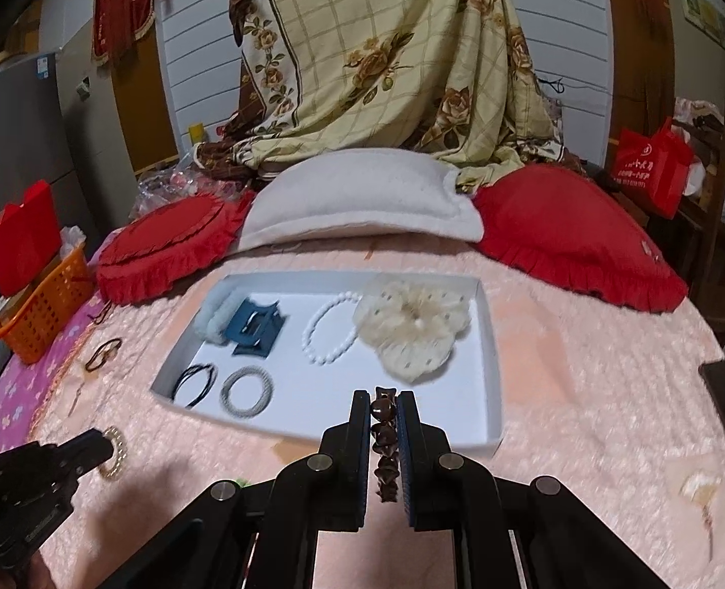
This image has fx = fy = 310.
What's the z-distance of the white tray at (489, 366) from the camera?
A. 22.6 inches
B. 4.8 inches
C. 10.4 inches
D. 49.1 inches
C.
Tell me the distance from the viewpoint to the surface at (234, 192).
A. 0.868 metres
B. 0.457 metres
A.
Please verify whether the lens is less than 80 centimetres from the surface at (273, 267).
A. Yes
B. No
A.
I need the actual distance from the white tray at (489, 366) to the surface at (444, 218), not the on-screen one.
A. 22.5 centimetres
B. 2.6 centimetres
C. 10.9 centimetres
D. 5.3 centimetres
A.
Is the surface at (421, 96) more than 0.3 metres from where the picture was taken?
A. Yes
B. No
A.
